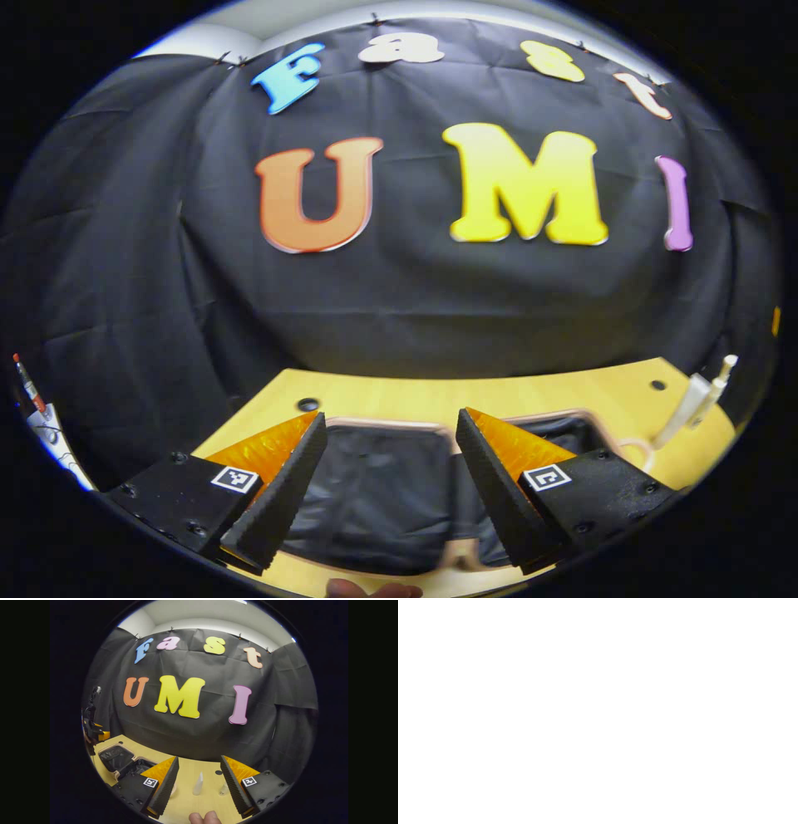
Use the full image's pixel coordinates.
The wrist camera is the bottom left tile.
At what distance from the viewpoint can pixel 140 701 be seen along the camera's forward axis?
78.8 centimetres

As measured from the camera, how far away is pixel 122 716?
0.825m

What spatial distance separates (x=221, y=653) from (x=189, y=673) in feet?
1.203

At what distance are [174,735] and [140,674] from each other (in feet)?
2.304

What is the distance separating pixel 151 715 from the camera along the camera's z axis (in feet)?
2.599

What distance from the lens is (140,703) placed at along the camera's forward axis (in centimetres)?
79.0

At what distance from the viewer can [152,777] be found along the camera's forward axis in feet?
0.279

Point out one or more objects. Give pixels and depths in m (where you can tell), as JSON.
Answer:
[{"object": "small clear bottle", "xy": [223, 789]}, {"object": "suitcase", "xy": [115, 757]}, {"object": "slim white bottle", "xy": [198, 784], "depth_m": 0.375}]

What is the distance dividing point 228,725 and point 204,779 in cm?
47.4

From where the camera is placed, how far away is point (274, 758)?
0.696m

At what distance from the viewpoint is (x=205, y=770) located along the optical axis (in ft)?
2.148

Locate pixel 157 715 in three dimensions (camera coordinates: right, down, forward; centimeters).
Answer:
(-31.3, -5.5, 78.6)

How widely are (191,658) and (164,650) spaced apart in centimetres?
28.9

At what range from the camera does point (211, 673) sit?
71.8 centimetres

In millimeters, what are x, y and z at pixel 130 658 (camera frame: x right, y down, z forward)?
(-699, -753, 710)
